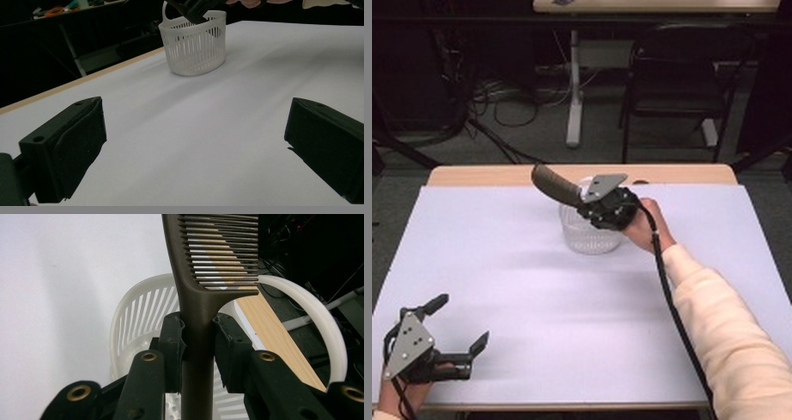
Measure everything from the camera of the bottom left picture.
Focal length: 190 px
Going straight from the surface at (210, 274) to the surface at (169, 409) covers 13.9 centimeters.
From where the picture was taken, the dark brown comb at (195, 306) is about 8.2 centimeters away.
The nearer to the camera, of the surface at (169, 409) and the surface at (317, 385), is the surface at (169, 409).
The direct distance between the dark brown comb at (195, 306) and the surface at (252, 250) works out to 3.6 centimeters.
